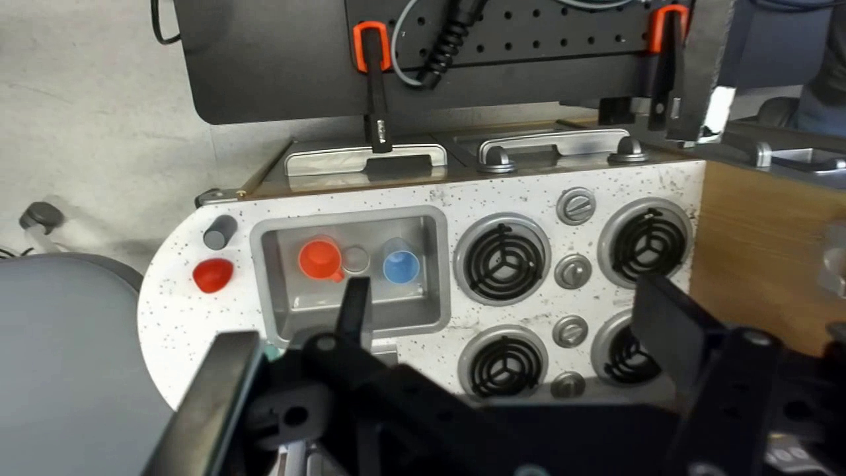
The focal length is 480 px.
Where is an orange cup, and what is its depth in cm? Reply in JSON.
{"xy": [318, 252], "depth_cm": 66.0}
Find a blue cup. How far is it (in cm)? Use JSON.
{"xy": [400, 265], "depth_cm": 68.1}
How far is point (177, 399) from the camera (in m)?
0.67
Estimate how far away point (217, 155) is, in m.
1.10
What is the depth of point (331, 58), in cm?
42.4
